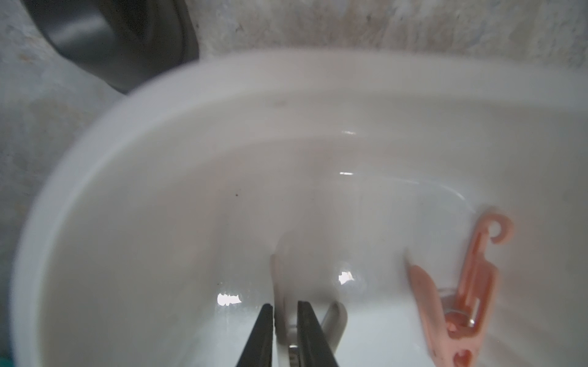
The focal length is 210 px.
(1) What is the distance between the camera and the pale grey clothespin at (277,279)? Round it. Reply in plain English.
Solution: 10 cm from the camera.
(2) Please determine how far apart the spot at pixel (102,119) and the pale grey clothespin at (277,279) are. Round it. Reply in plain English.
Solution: Around 11 cm.
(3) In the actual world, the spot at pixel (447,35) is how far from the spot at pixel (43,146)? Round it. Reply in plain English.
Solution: It comes to 19 cm.
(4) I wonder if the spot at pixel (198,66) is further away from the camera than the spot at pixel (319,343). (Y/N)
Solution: Y
